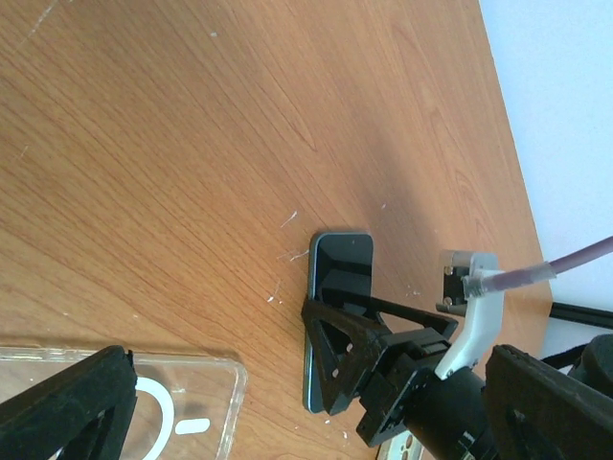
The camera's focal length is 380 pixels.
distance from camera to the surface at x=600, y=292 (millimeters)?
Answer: I'd estimate 791 mm.
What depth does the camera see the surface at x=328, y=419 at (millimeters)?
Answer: The depth is 323 mm.
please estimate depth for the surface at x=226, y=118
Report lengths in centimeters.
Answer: 23.4 cm.
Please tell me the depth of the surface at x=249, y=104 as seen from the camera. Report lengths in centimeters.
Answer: The surface at x=249, y=104 sits about 24.5 cm away.
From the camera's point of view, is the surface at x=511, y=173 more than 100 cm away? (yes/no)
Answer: no
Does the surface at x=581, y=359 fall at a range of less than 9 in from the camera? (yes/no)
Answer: yes
